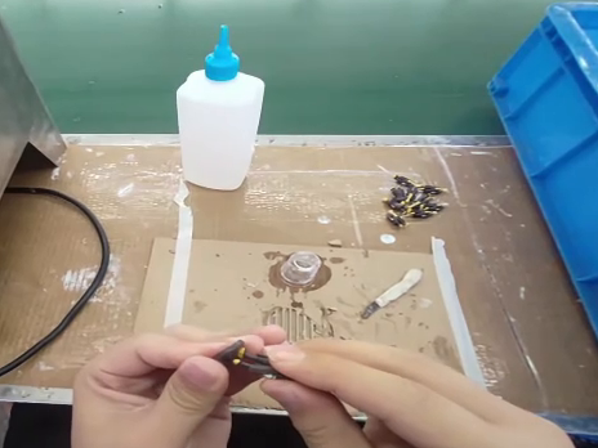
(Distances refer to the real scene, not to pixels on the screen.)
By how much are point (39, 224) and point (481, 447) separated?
43.5 centimetres

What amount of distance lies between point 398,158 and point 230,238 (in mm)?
256

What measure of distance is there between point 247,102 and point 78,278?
10.66 inches

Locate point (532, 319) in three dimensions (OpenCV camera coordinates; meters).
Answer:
(0.204, 0.120, 0.435)

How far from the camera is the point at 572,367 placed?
407mm

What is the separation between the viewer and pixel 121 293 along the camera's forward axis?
1.173 feet

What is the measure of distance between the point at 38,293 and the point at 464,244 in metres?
0.442

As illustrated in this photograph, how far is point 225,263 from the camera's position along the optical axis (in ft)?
1.313

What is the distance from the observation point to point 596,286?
0.447m

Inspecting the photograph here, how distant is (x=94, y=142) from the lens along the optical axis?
19.51 inches

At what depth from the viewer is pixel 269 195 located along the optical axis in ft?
1.573

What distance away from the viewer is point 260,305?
376 millimetres

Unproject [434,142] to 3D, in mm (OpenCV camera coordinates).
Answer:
(157, -131, 602)

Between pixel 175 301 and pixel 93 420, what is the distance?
207 mm

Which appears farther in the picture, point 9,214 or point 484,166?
point 484,166

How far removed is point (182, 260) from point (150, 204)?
0.347 ft

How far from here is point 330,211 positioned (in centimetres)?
47.8

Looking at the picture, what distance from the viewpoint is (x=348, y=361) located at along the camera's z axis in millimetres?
151

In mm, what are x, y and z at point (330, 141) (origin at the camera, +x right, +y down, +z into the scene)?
(32, -137, 573)
